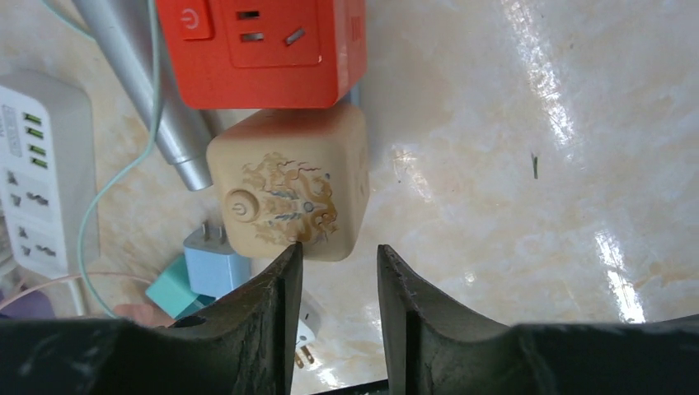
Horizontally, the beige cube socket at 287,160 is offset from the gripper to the left.
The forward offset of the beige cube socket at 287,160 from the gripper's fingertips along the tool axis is 1.6 centimeters.
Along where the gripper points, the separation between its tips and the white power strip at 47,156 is 8.9 centimeters.
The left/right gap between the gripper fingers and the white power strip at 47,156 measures 19.2 centimeters to the left.
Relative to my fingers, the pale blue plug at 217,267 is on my left.
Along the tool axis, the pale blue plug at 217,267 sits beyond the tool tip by 4.4 centimeters.
